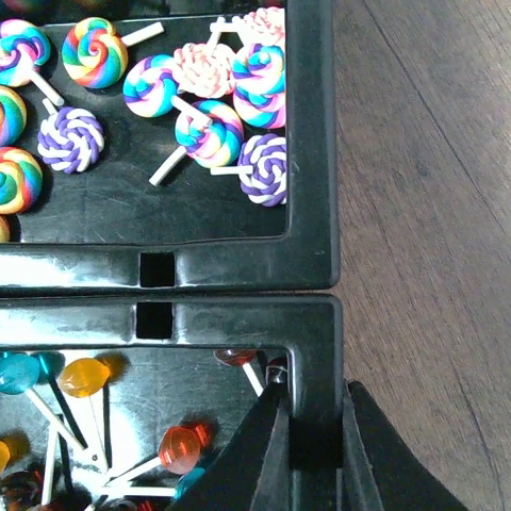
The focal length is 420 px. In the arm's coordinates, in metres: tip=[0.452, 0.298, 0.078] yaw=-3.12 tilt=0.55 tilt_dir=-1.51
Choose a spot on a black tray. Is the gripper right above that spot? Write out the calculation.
Black tray: at (103, 231)
Spot straight below the gripper: (313, 405)
Error right in the picture ≈ -0.084 m
Error up in the picture ≈ 0.051 m
Picture right, in the arm's axes = (cos(yaw), sin(yaw)) = (cos(-3.12), sin(-3.12)) = (-1.000, -0.022)
Picture up, in the arm's axes = (-sin(yaw), cos(yaw)) = (0.022, -1.000)
Move = error right × picture right + error up × picture up = -0.084 × (-1.000, -0.022) + 0.051 × (0.022, -1.000) = (0.085, -0.049) m
Goal = tip + move = (0.452, 0.298) + (0.085, -0.049) = (0.537, 0.249) m
Distance to move = √(0.085² + (-0.049)²) = 0.098 m
Lined up (within 0.02 m)? 0.098 ≥ 0.02, so no
